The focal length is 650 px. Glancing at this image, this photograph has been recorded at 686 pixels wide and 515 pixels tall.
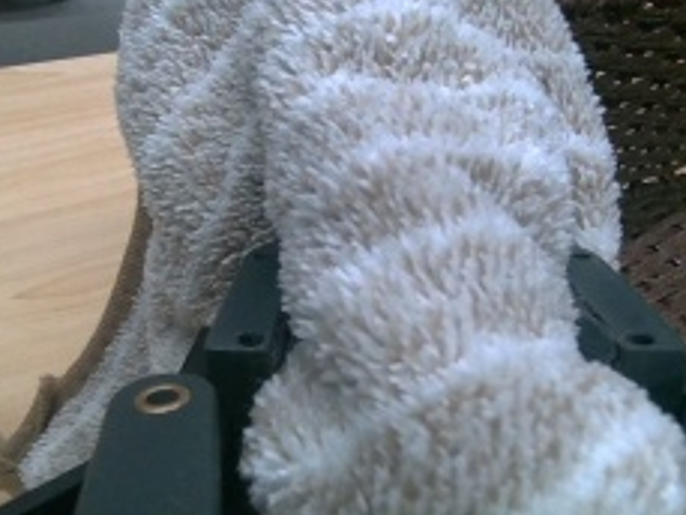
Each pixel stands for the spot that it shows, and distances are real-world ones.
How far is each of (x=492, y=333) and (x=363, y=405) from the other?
1.5cm

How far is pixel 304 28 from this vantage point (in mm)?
90

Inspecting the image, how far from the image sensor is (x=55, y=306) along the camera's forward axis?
0.247 m

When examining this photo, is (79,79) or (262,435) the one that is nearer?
(262,435)

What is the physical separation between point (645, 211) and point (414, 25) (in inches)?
10.14

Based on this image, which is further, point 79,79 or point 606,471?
point 79,79

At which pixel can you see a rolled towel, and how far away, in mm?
(420,241), 73 mm

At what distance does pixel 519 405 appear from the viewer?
2.42 inches

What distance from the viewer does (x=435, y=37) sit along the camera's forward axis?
8.8cm

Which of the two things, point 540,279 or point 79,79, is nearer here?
point 540,279

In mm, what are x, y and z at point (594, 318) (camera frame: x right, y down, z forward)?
(33, 8, 85)

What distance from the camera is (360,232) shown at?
0.076 meters

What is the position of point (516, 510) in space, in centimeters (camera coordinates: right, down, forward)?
(1.5, 2.2, 5.7)

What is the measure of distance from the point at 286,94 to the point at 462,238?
0.105 feet

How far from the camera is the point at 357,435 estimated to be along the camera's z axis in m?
0.066

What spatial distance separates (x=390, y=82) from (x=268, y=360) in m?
0.039

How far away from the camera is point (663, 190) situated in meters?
0.312

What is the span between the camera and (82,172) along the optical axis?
12.13 inches
